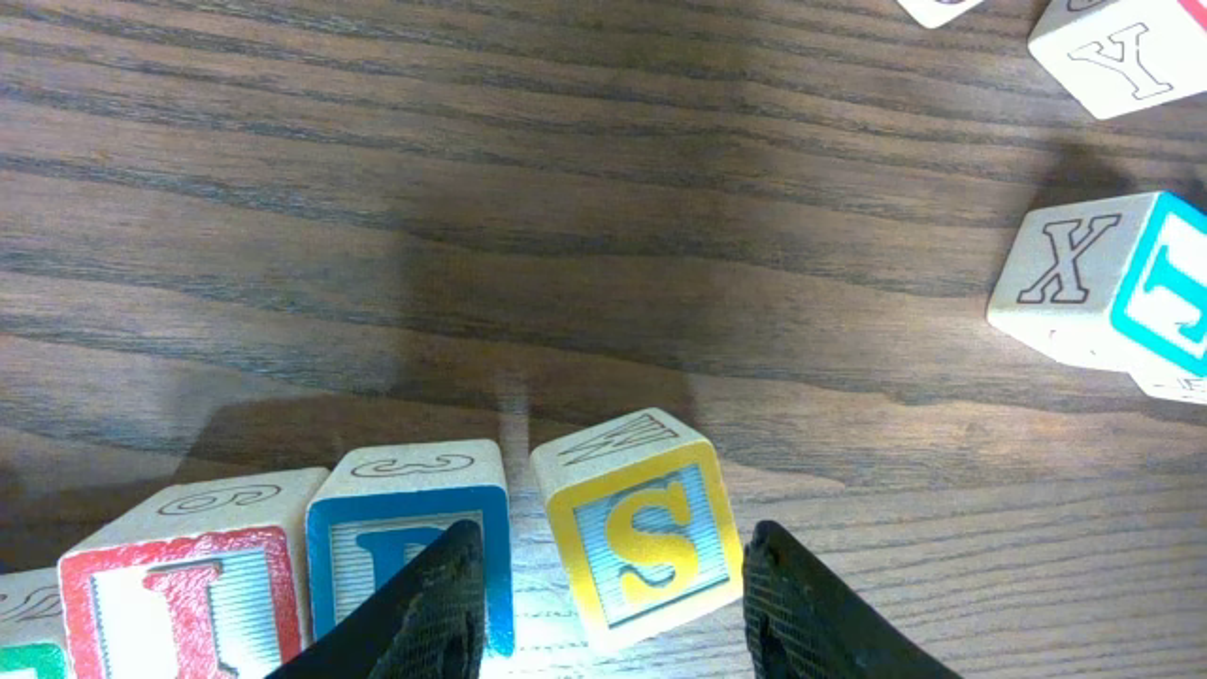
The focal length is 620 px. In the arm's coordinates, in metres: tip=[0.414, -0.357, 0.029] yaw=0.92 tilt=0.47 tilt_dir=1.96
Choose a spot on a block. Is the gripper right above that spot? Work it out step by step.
Block: at (630, 483)
Going straight down, the gripper lands at: (596, 547)
Error right in the picture ≈ 0.006 m
Error up in the picture ≈ 0.011 m
Picture right, in the arm's axes = (cos(yaw), sin(yaw)) = (cos(0.92), sin(0.92)) = (0.606, 0.796)
Picture up, in the arm's axes = (-sin(yaw), cos(yaw)) = (-0.796, 0.606)
Move = error right × picture right + error up × picture up = 0.006 × (0.606, 0.796) + 0.011 × (-0.796, 0.606) = (-0.005, 0.011) m
New position = tip + move = (0.414, -0.357) + (-0.005, 0.011) = (0.409, -0.346) m
Distance to move = √((-0.005)² + 0.011²) = 0.012 m
Lined up (within 0.02 m)? 0.012 < 0.02, so yes
